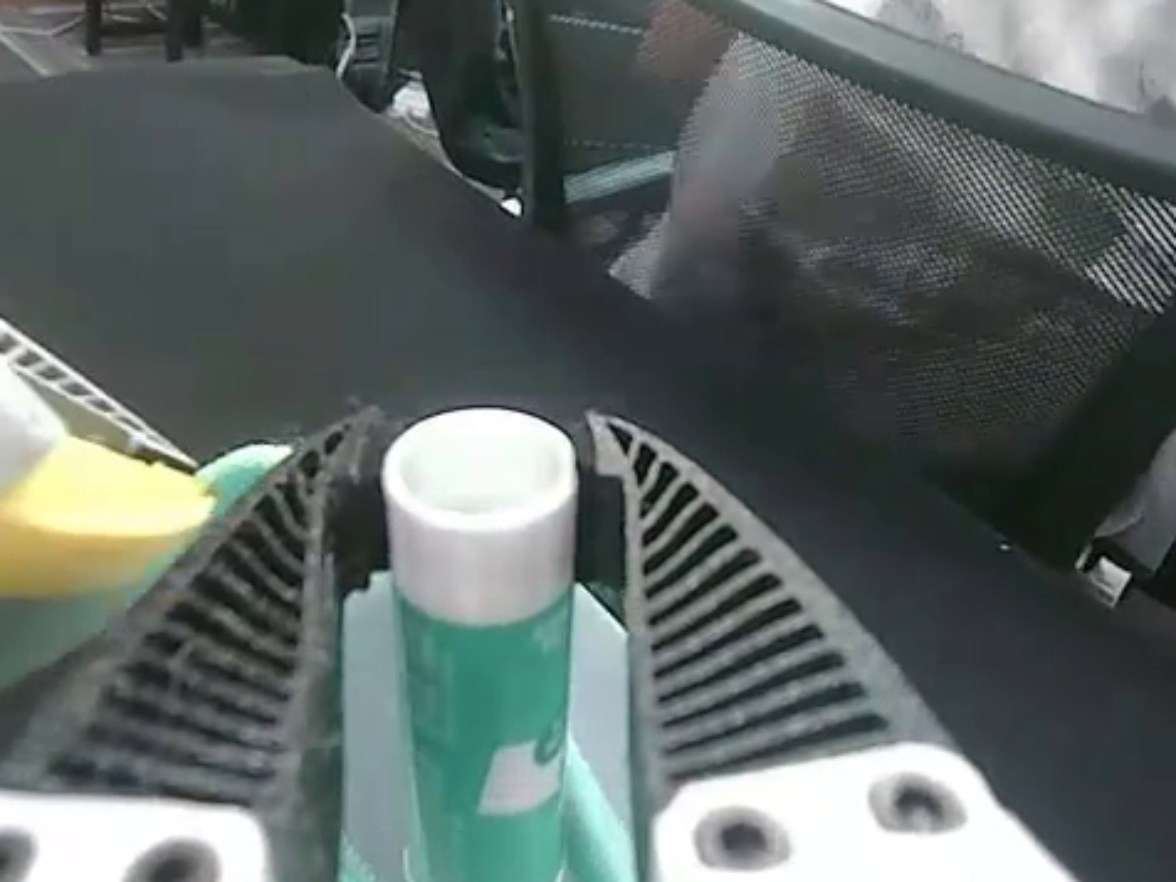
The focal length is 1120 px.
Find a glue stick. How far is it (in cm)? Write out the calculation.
Pixel: (485, 715)
Endpoints: (399, 658), (569, 658)
Span in the image = 569 − 399 = 170 px
Actual span ≈ 2.0 cm
Distance from the camera = focal length × actual span / span in the image = 1120 × 2.0 / 170 = 13.2 cm
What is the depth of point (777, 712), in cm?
8.9
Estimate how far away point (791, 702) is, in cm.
9.0
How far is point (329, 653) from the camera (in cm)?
9.7
